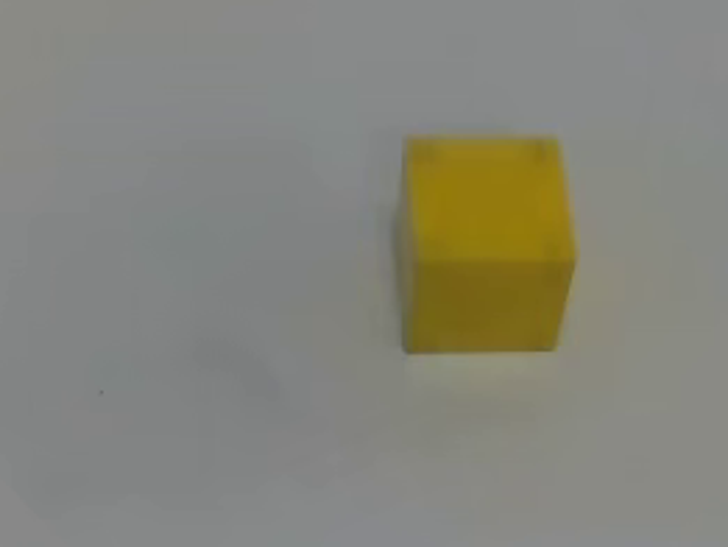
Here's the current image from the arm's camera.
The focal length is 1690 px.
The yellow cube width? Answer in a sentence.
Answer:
It measures about 1.7in.
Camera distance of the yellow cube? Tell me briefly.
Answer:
Estimated at 16.2in.
